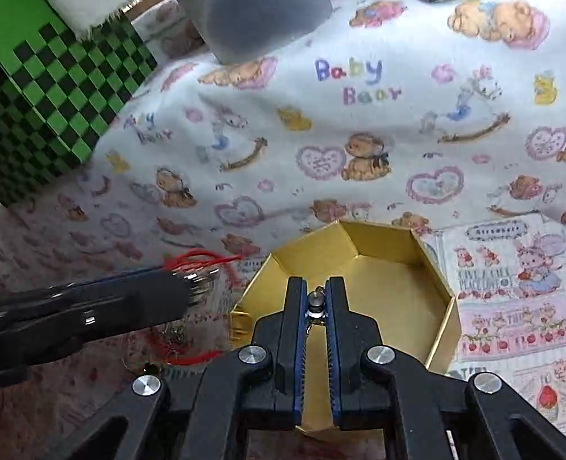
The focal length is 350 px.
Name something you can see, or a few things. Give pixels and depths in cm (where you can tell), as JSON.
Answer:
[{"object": "green-and-black chequered box", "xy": [46, 100], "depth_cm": 17.0}, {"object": "red cord", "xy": [203, 260]}]

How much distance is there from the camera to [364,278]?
21.9 cm

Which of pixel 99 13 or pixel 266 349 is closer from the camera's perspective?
pixel 266 349

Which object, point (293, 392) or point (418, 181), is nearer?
point (293, 392)

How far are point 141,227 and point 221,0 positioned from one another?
0.200 meters

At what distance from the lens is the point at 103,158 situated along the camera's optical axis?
0.718 feet

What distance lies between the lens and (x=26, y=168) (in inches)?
8.29

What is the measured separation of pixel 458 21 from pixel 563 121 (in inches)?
3.29

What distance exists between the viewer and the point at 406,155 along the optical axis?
18.0 cm

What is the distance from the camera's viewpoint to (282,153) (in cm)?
19.6

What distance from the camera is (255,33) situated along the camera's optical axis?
0.509 feet

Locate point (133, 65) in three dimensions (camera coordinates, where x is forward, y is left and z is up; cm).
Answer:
(24.6, 12.8, 13.3)

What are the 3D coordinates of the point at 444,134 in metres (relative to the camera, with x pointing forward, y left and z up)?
(0.157, -0.082, 0.048)

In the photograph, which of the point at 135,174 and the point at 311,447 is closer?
the point at 311,447

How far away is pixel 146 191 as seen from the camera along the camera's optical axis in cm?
24.0

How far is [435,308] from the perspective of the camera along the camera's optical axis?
0.180m

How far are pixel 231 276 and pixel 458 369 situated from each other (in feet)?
0.600

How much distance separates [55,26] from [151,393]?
23.8 centimetres
